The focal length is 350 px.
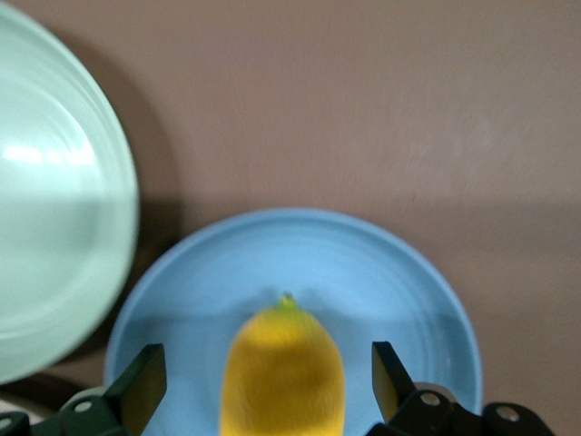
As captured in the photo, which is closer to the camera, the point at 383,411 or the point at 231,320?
the point at 383,411

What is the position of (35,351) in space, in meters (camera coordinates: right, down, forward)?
(-0.144, 0.074, 0.195)

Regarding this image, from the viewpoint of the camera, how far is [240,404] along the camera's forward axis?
6.08 inches

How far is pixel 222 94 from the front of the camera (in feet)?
0.646

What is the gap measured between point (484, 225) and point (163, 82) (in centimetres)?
20.1

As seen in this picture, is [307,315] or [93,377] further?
[93,377]

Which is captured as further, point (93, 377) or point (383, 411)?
point (93, 377)

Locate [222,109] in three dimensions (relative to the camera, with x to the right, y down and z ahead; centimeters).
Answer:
(-3.9, -6.2, 19.8)

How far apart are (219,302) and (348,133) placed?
0.395ft

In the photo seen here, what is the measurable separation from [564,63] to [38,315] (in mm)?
329

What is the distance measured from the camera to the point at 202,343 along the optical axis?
0.203 meters

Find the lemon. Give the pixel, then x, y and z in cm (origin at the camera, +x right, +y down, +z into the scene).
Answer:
(281,371), at (-0.5, 6.8, 15.6)

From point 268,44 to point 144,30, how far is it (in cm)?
6.9

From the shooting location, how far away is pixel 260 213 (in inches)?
7.49

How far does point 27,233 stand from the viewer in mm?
201

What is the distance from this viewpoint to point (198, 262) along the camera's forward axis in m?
0.190

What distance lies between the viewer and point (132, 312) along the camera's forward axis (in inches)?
7.23

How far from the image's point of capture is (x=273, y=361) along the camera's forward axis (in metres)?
0.158
